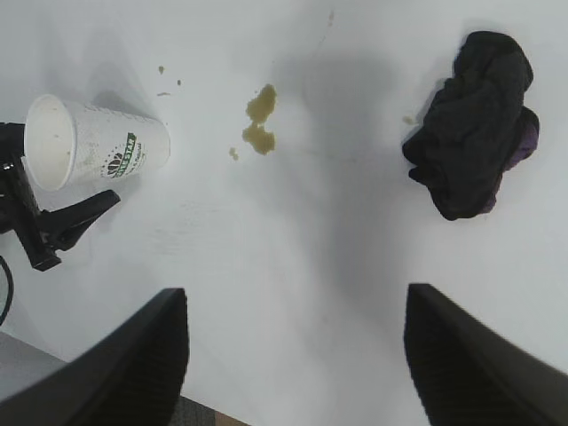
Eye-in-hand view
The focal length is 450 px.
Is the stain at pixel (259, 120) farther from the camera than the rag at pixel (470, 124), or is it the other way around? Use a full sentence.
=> When the stain at pixel (259, 120) and the rag at pixel (470, 124) are compared by camera distance, the farther is the stain.
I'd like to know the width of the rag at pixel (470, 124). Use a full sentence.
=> A grasp on the rag at pixel (470, 124) requires a jaw opening of about 66 millimeters.
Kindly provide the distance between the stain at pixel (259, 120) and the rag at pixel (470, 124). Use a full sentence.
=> The 3D distance between the stain at pixel (259, 120) and the rag at pixel (470, 124) comes to 198 millimeters.
